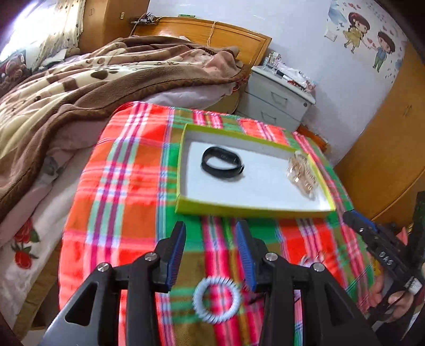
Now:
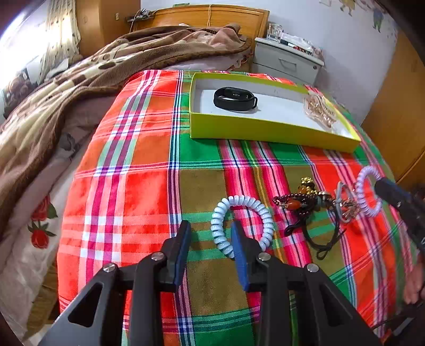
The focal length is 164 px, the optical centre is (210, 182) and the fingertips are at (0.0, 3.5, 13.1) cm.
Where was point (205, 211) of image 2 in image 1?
[186, 287]
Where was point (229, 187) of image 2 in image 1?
[207, 268]
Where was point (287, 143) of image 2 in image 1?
[264, 218]
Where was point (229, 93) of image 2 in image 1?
[217, 153]
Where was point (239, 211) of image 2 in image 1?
[214, 289]
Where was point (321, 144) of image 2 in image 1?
[295, 217]
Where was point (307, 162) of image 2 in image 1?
[279, 238]
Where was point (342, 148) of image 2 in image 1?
[315, 216]
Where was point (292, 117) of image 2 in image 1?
[273, 186]
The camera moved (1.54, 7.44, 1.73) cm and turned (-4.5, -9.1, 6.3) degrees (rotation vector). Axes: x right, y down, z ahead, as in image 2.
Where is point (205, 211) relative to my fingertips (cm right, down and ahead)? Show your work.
In image 1: (186, 287)
Lens distortion: too large to triangulate
Depth by eye ≈ 13.4 cm
Right of the camera = (x − centre x) × depth ÷ focal length = (205 − 210) × 13.4 ÷ 164 = -0.4 cm
Down from the camera = (y − centre y) × depth ÷ focal length = (211 − 182) × 13.4 ÷ 164 = 2.4 cm
From the fingertips = (right, down, depth) − fingertips = (-0.4, 2.4, 13.4) − (0.0, 3.5, 13.1) = (-0.4, -1.1, 0.3) cm
Between the fingers? maybe
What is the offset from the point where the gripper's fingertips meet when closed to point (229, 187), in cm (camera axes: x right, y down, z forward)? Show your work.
In image 1: (207, 268)
Lens distortion: too large to triangulate
Depth by eye ≈ 14.8 cm
Right of the camera = (x − centre x) × depth ÷ focal length = (229 − 210) × 14.8 ÷ 164 = 1.7 cm
Down from the camera = (y − centre y) × depth ÷ focal length = (187 − 182) × 14.8 ÷ 164 = 0.5 cm
From the fingertips = (right, down, depth) − fingertips = (1.7, 0.5, 14.8) − (0.0, 3.5, 13.1) = (1.7, -3.0, 1.7) cm
Between the fingers? no
